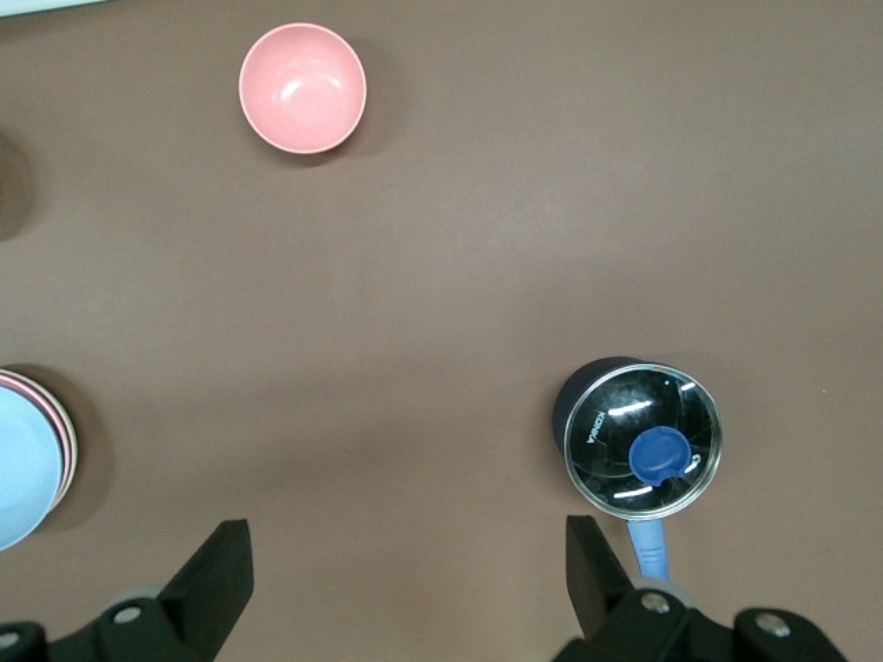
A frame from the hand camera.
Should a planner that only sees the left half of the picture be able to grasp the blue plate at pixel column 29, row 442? yes
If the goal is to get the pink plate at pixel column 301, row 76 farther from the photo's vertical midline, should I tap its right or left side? right
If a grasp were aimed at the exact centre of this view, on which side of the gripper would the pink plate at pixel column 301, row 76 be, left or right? left
